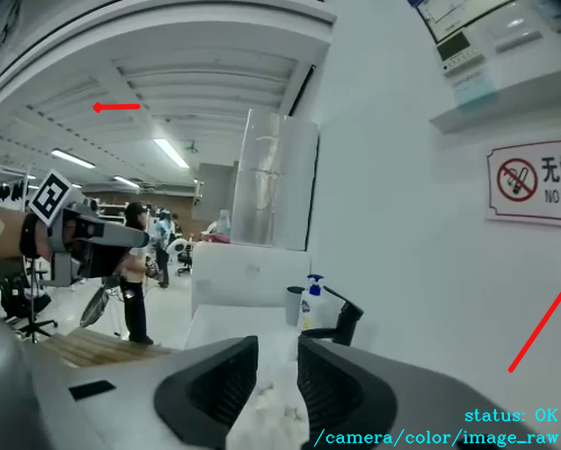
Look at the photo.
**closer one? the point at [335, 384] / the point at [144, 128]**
The point at [335, 384]

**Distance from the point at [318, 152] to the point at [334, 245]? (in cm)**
52.7 cm

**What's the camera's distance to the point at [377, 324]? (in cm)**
31.8 cm

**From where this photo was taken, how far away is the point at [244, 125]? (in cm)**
237.3 cm

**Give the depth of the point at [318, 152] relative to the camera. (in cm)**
85.5 cm

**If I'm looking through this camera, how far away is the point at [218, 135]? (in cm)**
263.0 cm

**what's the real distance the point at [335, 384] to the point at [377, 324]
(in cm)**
36.6 cm

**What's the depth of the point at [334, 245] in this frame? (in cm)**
58.4 cm

